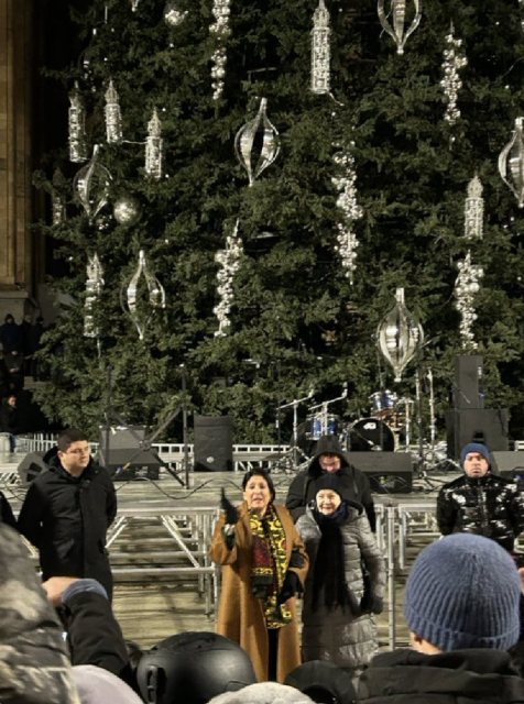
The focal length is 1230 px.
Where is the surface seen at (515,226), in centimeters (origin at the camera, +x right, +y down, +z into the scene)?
(476, -237, 2302)

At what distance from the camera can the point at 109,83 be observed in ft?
75.1

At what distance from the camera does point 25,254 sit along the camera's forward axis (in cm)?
3222

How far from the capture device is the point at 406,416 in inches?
651

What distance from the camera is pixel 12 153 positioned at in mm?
30062

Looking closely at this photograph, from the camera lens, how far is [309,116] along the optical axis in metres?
22.2

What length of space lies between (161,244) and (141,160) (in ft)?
5.83

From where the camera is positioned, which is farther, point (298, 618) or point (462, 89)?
point (462, 89)

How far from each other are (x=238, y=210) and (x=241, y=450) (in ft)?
16.1

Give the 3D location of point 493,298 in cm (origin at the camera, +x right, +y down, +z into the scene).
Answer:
(419, -97, 2217)

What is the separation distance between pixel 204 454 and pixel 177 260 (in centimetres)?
760

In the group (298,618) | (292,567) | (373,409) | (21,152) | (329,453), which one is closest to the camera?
(292,567)

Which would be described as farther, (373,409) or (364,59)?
(364,59)

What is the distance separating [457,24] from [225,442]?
10355 millimetres

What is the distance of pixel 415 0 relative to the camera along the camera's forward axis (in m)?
18.1

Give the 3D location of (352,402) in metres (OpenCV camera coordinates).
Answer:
(1.60, 0.88, 21.64)

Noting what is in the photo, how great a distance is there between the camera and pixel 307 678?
3.60 metres

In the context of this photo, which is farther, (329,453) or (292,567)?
(329,453)

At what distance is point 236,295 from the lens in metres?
22.5

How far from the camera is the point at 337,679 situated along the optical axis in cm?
352

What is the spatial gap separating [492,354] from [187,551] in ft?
37.1

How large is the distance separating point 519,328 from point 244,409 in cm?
536

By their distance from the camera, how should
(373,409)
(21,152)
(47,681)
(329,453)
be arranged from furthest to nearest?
(21,152) → (373,409) → (329,453) → (47,681)
